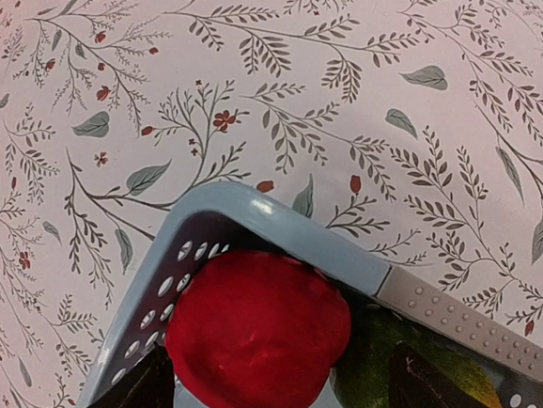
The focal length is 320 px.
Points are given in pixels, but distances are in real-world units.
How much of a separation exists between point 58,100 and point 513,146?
328mm

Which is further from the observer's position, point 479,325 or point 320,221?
point 320,221

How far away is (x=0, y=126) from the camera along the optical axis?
0.678 ft

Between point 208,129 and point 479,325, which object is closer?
point 479,325

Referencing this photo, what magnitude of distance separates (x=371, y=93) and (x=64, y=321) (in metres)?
0.252

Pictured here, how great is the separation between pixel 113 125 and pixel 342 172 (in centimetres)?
15.1

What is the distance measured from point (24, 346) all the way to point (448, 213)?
0.313 meters

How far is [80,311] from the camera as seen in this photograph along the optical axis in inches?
7.08

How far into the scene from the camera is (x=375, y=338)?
5.03 inches

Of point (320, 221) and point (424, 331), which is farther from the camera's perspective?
point (320, 221)

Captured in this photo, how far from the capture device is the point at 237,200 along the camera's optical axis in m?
0.092

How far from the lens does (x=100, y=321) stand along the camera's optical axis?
0.583 feet

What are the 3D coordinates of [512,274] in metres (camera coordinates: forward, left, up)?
(0.157, -0.150, -0.045)

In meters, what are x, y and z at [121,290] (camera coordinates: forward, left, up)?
(0.179, 0.093, -0.053)

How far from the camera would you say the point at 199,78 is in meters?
0.190

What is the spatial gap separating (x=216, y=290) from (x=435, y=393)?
0.077m

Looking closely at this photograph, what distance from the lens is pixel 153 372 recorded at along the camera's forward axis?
7.9 centimetres

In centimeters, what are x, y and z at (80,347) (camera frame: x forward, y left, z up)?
(17.7, 13.0, -9.8)

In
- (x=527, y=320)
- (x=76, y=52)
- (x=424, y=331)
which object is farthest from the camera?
(x=76, y=52)

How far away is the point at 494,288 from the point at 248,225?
163 millimetres

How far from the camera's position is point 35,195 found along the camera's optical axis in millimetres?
193

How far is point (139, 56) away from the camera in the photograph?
197mm

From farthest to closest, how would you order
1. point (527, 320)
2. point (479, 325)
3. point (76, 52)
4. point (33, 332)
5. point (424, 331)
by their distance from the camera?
1. point (76, 52)
2. point (33, 332)
3. point (527, 320)
4. point (424, 331)
5. point (479, 325)
